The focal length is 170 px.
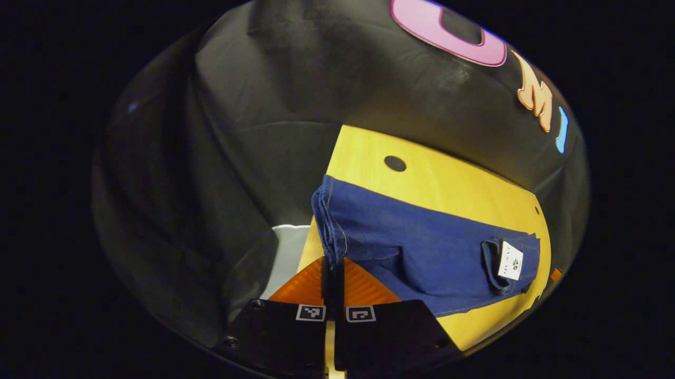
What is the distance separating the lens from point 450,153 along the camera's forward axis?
44.3 cm

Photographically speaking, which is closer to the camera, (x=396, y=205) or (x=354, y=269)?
(x=354, y=269)

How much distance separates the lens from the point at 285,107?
37.1 centimetres

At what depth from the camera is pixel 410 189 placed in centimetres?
32.5

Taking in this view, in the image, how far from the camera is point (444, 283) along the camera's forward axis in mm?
179

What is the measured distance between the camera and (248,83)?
281 millimetres

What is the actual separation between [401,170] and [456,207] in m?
0.166

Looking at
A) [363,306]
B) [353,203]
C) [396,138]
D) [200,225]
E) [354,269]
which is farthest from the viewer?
[396,138]

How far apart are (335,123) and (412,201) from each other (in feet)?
1.017

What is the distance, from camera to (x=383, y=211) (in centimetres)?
25.8

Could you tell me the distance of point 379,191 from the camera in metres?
0.309

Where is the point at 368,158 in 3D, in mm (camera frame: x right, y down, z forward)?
(72, -89, 373)

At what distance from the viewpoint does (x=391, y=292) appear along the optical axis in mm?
85

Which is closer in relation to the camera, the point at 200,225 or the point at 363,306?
the point at 363,306

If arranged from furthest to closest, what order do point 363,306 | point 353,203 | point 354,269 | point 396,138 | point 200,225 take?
point 396,138 → point 200,225 → point 353,203 → point 354,269 → point 363,306

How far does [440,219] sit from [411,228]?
0.074 m

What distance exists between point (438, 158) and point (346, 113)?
305 mm

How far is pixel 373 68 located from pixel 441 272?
1.508ft

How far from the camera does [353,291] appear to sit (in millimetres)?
90

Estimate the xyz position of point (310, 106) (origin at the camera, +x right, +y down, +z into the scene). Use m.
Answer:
(-0.068, -0.254, 0.383)

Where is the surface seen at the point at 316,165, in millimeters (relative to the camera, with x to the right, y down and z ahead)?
(-70, -104, 553)

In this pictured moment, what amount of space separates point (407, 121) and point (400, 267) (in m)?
0.394

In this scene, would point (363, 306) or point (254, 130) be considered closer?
point (363, 306)
